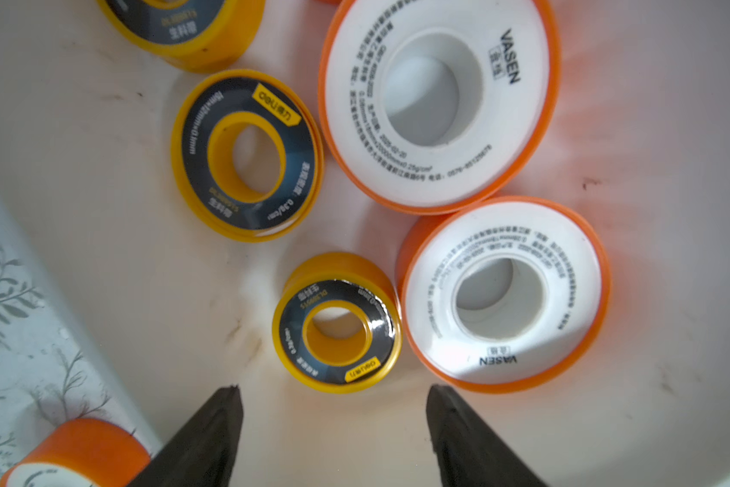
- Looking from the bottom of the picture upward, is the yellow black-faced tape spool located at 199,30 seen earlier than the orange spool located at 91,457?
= no
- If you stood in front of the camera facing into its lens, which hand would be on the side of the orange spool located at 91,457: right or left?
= right
